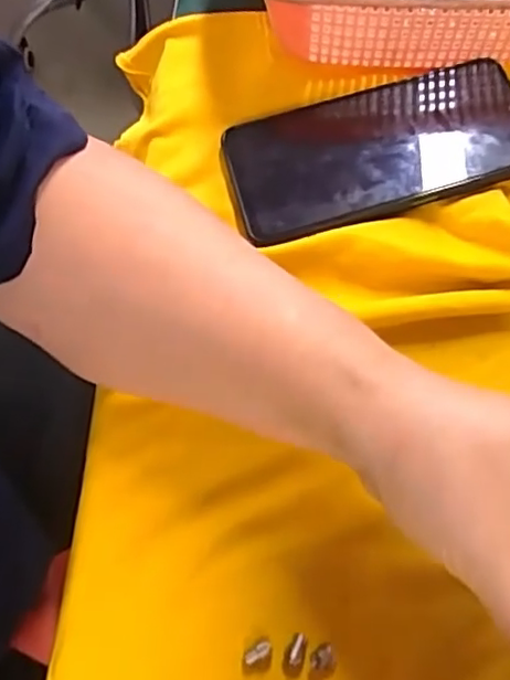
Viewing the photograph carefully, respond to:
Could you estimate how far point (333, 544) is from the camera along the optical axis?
0.930ft

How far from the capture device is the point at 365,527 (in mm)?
284

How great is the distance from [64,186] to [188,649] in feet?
0.60

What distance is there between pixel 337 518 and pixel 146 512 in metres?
0.08

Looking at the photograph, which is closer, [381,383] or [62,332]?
[381,383]

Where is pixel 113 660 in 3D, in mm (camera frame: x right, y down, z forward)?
(-50, 113, 274)

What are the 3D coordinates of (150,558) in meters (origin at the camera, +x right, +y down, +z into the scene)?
(-0.039, 0.082, 0.285)

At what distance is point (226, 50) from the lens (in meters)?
0.38

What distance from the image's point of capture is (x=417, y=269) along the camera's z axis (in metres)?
0.32

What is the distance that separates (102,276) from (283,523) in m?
0.12

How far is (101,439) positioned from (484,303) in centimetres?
18.2

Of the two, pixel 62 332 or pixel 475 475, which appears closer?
pixel 475 475

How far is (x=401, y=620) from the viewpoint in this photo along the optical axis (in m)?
0.27

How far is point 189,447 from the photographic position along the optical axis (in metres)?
0.30

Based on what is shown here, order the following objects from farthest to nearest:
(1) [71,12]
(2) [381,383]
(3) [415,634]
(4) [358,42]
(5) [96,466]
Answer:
(1) [71,12]
(4) [358,42]
(5) [96,466]
(3) [415,634]
(2) [381,383]

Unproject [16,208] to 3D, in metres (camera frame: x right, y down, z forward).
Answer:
(-0.092, -0.053, 0.266)

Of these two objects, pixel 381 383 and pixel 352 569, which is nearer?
pixel 381 383

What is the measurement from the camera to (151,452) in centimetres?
29.7

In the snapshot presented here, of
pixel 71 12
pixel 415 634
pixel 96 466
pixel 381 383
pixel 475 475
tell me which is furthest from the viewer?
pixel 71 12

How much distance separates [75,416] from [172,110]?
22.6 centimetres

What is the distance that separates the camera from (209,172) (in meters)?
0.36

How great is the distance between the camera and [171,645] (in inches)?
10.82

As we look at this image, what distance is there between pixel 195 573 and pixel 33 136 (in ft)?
0.60
